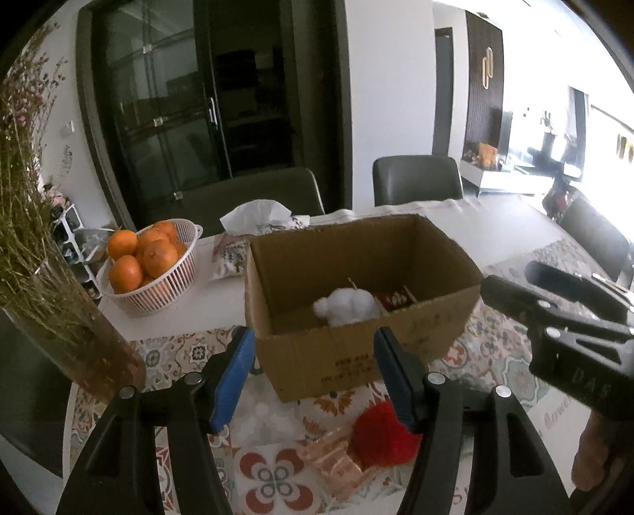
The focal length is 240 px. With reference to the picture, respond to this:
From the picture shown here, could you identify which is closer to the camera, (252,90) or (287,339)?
(287,339)

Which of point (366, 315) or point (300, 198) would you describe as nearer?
point (366, 315)

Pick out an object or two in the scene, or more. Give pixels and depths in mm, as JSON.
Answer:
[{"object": "red knitted ball", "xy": [380, 435], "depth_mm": 189}, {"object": "open cardboard box", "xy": [356, 356], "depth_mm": 222}, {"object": "white fluffy toy", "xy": [349, 307], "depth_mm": 283}, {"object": "tissue pack", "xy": [253, 221], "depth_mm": 457}]

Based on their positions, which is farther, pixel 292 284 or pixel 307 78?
pixel 307 78

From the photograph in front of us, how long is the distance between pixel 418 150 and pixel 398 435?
166.5 cm

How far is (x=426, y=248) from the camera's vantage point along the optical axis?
312 mm

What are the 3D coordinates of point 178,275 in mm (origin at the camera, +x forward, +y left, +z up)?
(405, 253, -11)

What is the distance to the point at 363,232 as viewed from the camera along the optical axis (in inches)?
12.08

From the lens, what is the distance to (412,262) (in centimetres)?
35.1

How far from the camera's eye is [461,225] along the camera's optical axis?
0.560 meters

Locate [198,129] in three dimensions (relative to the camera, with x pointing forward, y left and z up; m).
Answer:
(1.124, 0.669, 0.810)

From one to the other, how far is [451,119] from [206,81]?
270.1 cm

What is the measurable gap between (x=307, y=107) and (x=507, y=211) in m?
1.274

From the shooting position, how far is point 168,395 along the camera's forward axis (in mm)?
62

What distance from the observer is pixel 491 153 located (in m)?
1.894

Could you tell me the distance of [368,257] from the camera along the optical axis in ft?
1.096

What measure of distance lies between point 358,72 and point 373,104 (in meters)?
0.217

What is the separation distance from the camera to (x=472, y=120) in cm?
197.3
